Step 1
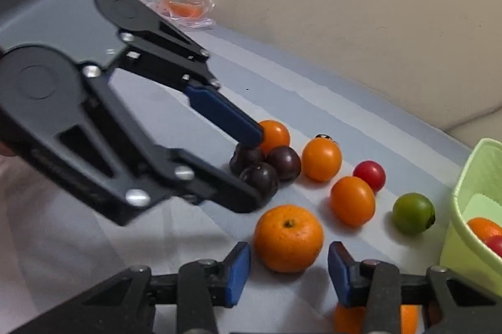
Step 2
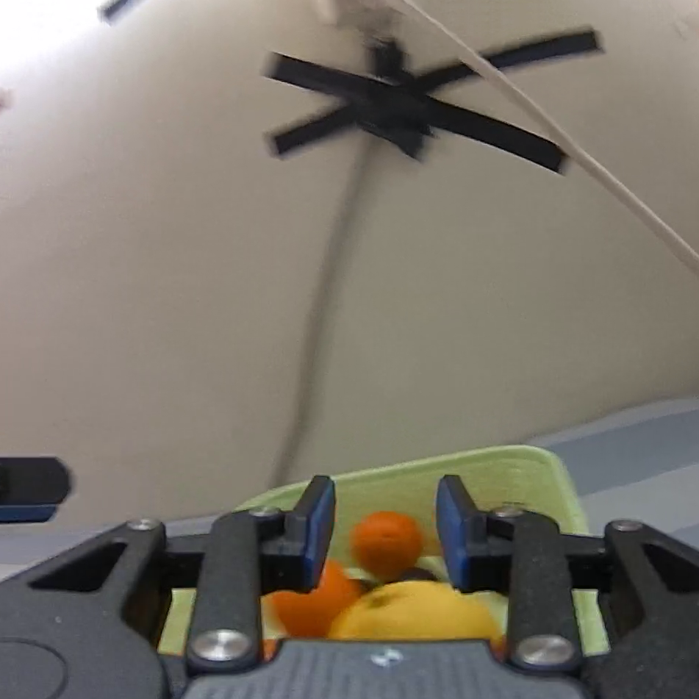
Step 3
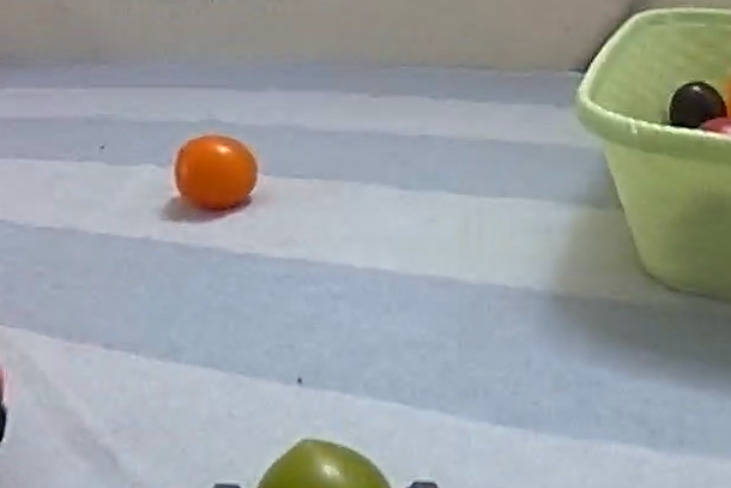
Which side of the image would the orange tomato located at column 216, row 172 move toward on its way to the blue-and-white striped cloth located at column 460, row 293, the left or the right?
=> Right
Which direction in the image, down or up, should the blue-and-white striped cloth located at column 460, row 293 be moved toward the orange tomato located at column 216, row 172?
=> Up
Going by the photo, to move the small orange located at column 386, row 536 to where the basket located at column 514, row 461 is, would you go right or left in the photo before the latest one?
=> Right
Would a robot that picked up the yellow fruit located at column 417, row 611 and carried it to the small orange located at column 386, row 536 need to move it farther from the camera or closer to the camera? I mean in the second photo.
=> Farther
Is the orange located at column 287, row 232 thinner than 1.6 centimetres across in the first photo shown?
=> No
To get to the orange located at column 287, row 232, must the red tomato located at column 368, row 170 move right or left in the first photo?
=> Left
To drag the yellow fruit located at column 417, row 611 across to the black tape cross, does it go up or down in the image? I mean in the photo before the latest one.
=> Up
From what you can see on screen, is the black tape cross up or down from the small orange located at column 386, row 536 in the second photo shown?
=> Up
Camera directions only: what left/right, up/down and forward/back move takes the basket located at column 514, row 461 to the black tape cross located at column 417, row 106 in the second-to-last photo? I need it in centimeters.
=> Left by 4.3 centimetres, up by 21.9 centimetres and forward by 6.6 centimetres
